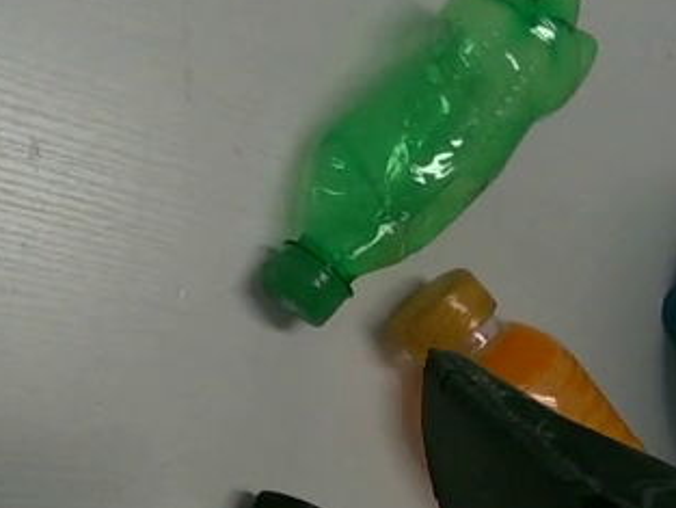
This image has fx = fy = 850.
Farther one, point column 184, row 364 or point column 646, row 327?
point column 646, row 327
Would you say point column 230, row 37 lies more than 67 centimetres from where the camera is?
no
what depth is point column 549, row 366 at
34.1 centimetres
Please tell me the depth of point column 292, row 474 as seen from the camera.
33.2 centimetres
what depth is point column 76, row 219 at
28.2 centimetres
